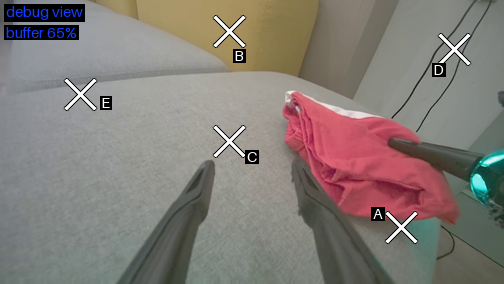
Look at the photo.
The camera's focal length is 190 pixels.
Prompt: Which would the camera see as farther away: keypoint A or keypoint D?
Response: keypoint D

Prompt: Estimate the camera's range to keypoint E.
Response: about 23.8 centimeters

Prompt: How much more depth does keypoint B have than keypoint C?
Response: about 46.7 centimeters

